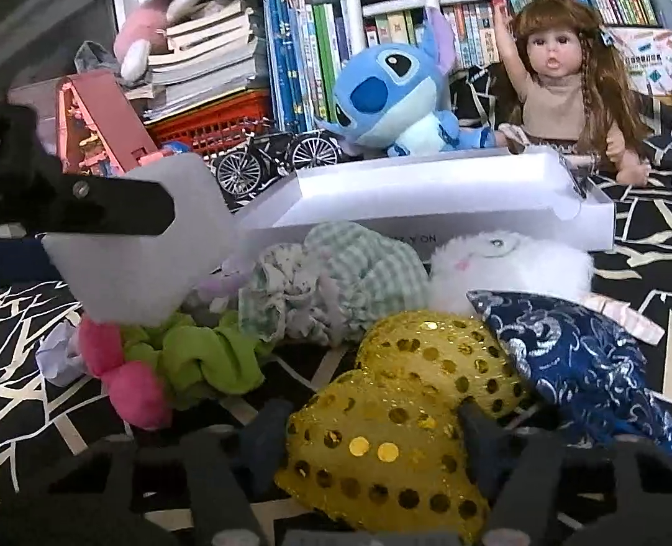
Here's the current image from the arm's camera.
By what amount is the spot at pixel <643, 2> deeper than the blue brocade pouch at <583, 368>?
a: 0.36 m b: 0.64 m
=> a
By what amount is the white box at <440, 199> deeper than the yellow sequined pouch at <384, 453>?
a: 0.31 m b: 1.59 m c: 0.92 m d: 0.54 m
=> a
By what amount is the doll at <558, 82> deeper than the white fluffy toy at <509, 268>?
a: 0.12 m b: 0.06 m c: 0.25 m d: 0.53 m
=> c
Using depth, how far is the green scrunchie at <205, 361> from the model bicycle at <279, 156>?
a: 0.90 m b: 0.52 m
=> b
